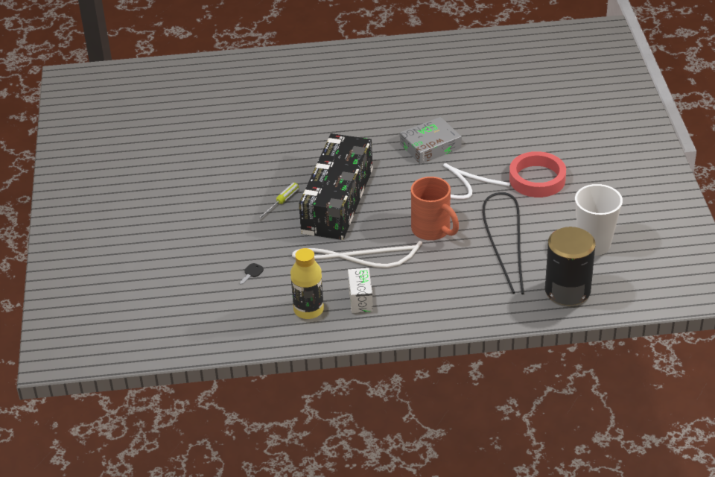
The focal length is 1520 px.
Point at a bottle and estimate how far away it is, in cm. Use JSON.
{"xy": [307, 285], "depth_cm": 237.8}
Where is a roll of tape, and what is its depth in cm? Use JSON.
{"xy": [537, 187], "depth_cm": 261.9}
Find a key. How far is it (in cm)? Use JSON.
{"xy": [252, 271], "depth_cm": 251.0}
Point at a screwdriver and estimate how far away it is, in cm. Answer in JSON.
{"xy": [284, 195], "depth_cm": 263.5}
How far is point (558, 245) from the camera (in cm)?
237.4
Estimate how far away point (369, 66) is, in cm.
294.4
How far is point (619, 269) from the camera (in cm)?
249.0
